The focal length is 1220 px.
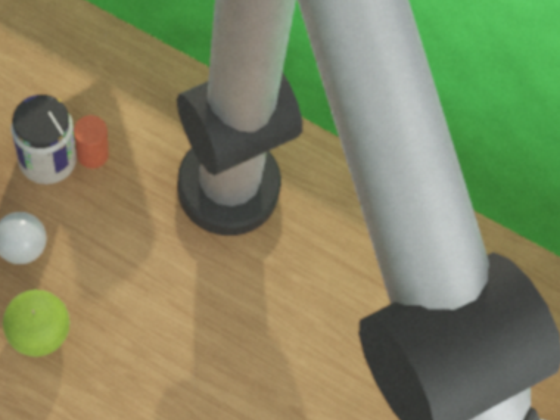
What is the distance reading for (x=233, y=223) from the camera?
1.416 m

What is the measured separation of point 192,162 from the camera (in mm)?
1441

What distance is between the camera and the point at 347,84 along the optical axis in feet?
2.676

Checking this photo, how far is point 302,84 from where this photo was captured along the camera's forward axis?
1781 mm

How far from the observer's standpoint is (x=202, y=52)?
1854 millimetres

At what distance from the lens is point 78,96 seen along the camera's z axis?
1.500 meters

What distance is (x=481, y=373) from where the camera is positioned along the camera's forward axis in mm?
798
